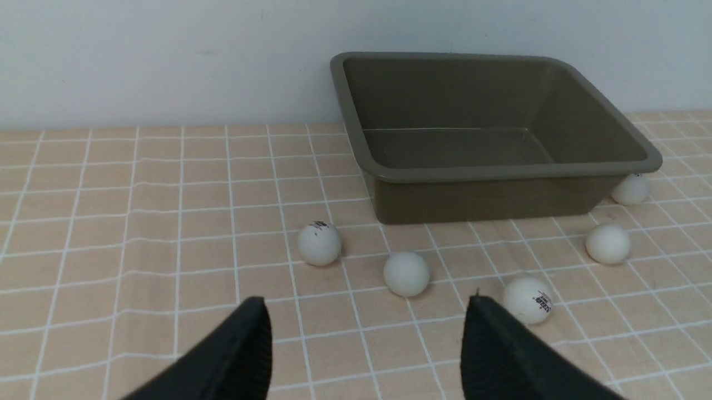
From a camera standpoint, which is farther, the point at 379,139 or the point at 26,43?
the point at 379,139

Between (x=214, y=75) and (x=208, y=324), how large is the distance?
29.6 cm

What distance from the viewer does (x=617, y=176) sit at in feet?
1.61

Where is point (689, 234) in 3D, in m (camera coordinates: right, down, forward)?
(0.363, 0.031, 0.553)

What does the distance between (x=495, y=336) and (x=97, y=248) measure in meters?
0.43

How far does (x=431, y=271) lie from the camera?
468 mm

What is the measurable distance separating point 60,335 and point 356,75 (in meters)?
0.39

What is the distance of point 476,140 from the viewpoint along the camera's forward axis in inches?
25.18

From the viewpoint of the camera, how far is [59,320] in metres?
0.39

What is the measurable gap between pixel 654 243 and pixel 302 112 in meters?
0.42

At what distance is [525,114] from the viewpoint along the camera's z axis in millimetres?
660

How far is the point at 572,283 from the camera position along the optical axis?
479mm

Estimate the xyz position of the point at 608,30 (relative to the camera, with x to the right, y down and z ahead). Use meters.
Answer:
(0.319, -0.224, 0.643)

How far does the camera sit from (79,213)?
47.0 centimetres

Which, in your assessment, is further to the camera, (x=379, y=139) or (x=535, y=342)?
(x=379, y=139)

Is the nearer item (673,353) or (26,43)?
(673,353)

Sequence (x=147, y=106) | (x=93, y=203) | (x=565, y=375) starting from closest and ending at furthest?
(x=565, y=375) < (x=93, y=203) < (x=147, y=106)

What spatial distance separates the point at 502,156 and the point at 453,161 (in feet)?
0.22

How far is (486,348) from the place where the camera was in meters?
0.10

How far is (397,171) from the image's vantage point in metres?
0.43

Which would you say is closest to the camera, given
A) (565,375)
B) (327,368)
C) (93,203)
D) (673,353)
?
(565,375)

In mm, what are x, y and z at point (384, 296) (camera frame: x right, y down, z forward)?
(23, 80, 440)

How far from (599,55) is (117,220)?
61.7 cm
